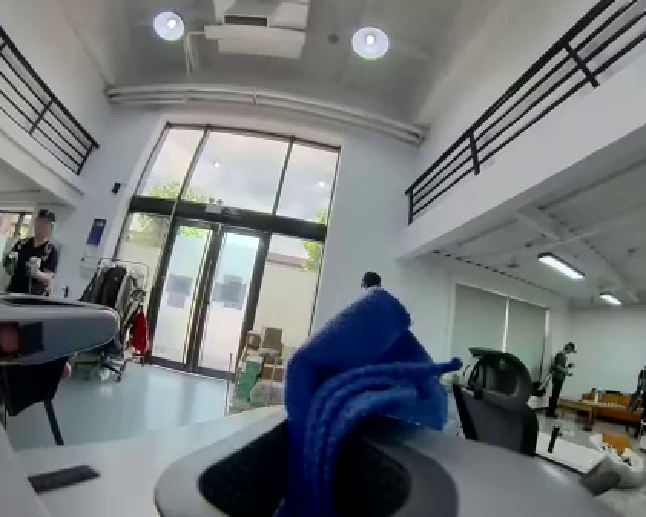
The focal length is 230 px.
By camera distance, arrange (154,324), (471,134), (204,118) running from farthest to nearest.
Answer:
(204,118), (154,324), (471,134)

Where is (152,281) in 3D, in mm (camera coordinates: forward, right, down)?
(3207, -2725, 289)

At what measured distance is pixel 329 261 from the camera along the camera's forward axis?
3.434m

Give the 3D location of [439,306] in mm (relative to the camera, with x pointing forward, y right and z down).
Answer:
(3556, 1937, 743)

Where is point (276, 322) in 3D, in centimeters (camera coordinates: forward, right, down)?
(334.9, -69.6, 96.0)

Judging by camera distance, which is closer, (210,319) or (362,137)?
(210,319)

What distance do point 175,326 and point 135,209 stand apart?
218.0 centimetres

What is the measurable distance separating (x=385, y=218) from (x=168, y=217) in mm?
3601

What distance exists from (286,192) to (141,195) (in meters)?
2.601

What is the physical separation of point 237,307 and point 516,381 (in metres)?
3.429

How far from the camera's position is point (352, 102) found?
390.1cm

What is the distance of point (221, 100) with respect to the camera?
3.741 meters

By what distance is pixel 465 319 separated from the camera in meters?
3.631

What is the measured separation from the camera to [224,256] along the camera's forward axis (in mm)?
3513

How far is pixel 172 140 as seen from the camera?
12.730ft

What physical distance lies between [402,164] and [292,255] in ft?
8.468

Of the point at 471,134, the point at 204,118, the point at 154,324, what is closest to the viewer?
the point at 471,134

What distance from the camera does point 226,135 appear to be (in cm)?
404.5

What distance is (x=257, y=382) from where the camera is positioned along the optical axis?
203.8 centimetres

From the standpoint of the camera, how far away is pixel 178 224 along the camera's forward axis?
11.551 ft

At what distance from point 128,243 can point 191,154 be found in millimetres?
1937

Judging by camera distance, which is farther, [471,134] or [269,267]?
[269,267]
